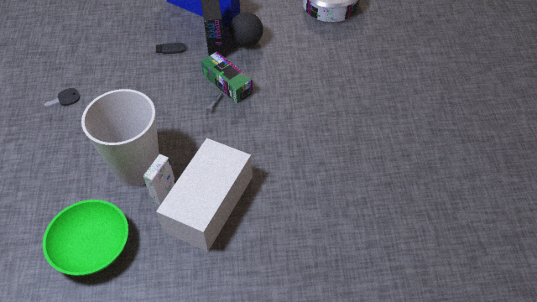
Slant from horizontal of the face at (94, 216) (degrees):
43 deg
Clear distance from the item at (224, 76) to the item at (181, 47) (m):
0.053 meters
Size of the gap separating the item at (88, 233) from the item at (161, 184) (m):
0.036 meters
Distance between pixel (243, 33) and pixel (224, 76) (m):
0.079 meters
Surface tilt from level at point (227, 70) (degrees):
0 deg
